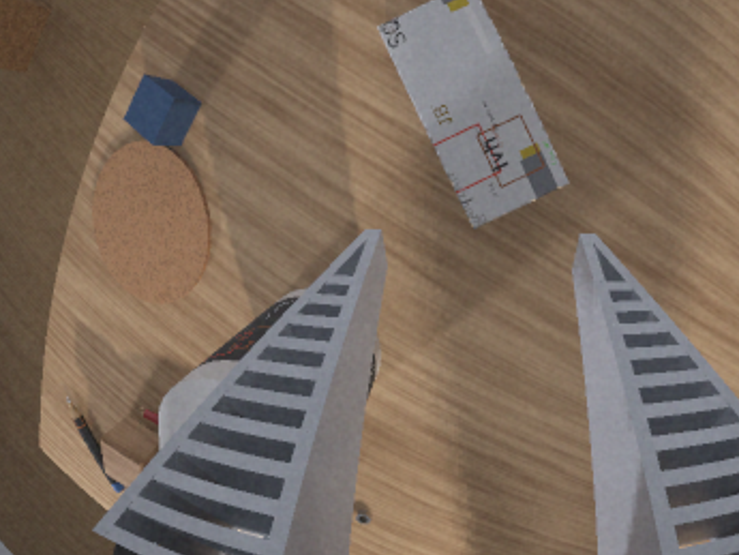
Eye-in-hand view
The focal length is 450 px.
What's the camera's distance to point (388,35), in cm? Roughly is fine.
17cm

Distance of the box near (472,106) from the lens, in cm? Roughly is fine.
17cm

I need the actual distance from the pencil near (93,444) to the cube near (161,110), not the on-screen one. Give it in cm. Roughly is fine.
29cm

